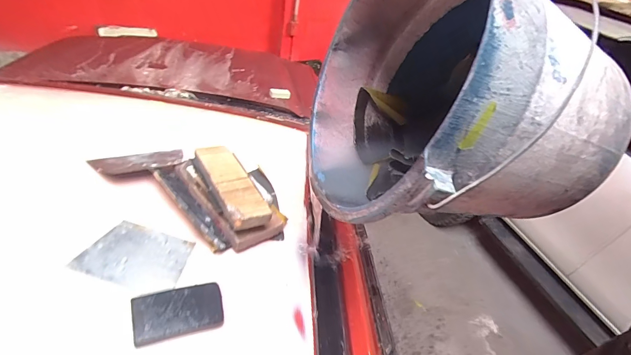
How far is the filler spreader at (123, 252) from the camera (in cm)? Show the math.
Opposite edges: (80, 253), (175, 284)
True size ≈ 12.0 cm
Size in the image = √((175 - 80)² + (284 - 253)²) = 100 px
Focal length ≈ 350 px
Distance = focal length · true size / size in the image = 350 · 12.0 / 100 = 42.0 cm
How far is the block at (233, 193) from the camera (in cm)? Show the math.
Opposite edges: (204, 147), (258, 227)
True size ≈ 13.1 cm
Size in the image = √((258 - 204)² + (227 - 147)²) = 97 px
Distance = focal length · true size / size in the image = 350 · 13.1 / 97 = 47.3 cm
